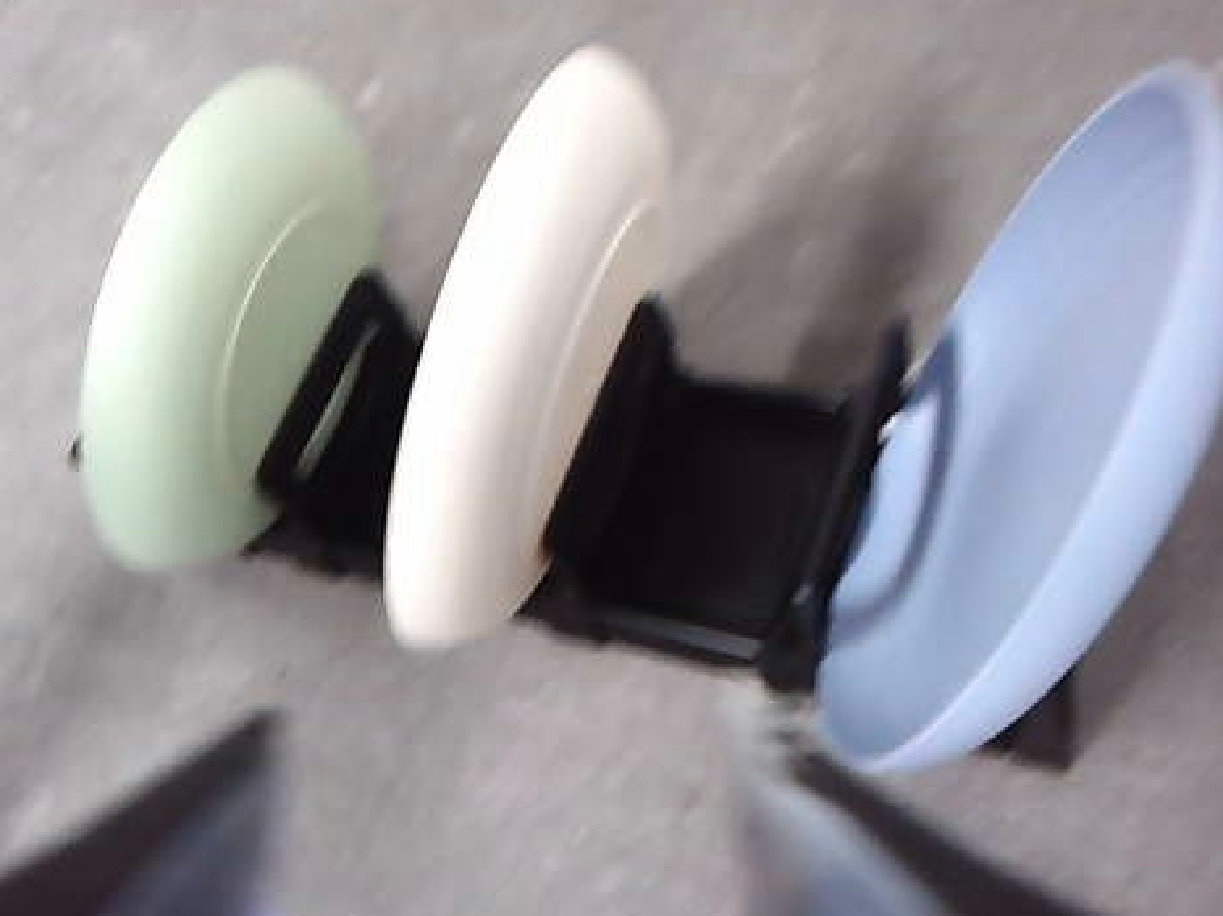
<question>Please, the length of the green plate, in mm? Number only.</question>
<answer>191</answer>
